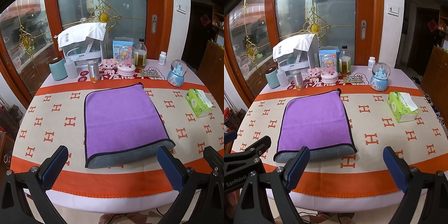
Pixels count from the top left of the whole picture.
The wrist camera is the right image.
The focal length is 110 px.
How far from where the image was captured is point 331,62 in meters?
0.62

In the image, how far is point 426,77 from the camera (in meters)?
1.55

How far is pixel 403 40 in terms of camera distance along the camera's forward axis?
212.3 cm

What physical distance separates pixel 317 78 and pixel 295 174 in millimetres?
627

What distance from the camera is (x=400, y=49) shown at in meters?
2.40

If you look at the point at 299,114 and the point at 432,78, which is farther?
the point at 432,78

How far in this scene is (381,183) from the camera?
246 mm

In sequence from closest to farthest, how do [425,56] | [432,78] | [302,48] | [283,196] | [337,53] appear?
[283,196]
[302,48]
[337,53]
[432,78]
[425,56]

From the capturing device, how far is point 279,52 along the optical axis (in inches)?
21.90

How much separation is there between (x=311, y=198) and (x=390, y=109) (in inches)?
18.97

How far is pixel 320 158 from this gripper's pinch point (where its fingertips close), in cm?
21.9

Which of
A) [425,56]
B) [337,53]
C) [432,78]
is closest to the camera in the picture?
[337,53]

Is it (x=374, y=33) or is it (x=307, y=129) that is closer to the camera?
(x=307, y=129)

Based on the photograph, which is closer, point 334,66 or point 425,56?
point 334,66

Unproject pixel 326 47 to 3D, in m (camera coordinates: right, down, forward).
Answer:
(-0.068, -0.416, 0.584)

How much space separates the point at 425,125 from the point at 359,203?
0.43 meters

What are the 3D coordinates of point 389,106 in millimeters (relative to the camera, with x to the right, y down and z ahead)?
(252, -29, 450)

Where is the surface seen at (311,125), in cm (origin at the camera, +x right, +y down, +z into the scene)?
(-9.9, 5.3, 41.6)

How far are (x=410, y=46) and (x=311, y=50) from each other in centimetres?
324.5

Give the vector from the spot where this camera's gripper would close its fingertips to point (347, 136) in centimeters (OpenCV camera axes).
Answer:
(2.6, 4.4, 24.2)

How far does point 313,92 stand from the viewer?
1.877 ft

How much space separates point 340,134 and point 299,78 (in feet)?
1.28

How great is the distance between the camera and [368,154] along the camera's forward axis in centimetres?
31.9

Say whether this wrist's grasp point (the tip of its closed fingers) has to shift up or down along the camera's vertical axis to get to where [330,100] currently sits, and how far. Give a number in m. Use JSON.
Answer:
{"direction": "up", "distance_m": 0.098}

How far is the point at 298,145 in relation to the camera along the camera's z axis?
359mm

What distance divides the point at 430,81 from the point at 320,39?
2178mm

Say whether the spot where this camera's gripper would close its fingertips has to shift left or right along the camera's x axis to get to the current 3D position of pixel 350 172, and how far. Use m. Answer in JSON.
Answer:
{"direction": "right", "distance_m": 0.028}
